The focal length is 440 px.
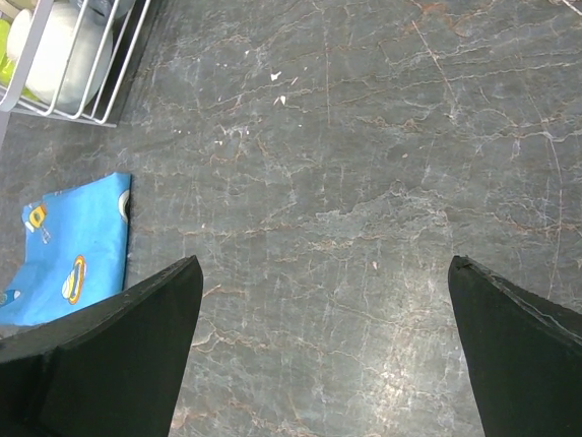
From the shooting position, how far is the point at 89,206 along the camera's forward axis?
476mm

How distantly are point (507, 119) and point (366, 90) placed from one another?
0.10 metres

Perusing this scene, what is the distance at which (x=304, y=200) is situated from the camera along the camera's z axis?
0.33m

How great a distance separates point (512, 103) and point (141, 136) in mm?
359

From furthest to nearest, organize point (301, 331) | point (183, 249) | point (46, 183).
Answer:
point (46, 183) → point (183, 249) → point (301, 331)

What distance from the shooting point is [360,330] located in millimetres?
285

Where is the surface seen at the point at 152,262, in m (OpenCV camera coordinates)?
(-0.128, 0.041, 0.423)

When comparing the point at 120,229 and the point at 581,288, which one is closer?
the point at 581,288

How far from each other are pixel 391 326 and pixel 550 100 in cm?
16.3

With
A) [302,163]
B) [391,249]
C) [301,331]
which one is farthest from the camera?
[302,163]

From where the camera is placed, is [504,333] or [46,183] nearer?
[504,333]

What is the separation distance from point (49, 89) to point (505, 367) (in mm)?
472

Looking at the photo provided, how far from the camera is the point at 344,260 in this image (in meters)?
0.30

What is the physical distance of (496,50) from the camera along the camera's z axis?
0.26 meters

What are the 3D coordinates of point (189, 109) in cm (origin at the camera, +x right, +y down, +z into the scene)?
(-9.6, -10.4, 42.8)

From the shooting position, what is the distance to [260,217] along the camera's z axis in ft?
1.16

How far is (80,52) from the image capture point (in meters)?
0.44

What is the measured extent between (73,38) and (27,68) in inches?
1.91

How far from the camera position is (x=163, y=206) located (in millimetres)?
428

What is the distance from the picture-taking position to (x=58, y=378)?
74 millimetres

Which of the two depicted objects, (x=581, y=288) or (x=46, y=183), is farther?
(x=46, y=183)

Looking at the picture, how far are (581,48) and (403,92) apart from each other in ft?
0.35

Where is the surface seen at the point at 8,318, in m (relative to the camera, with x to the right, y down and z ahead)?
(-0.302, 0.108, 0.498)
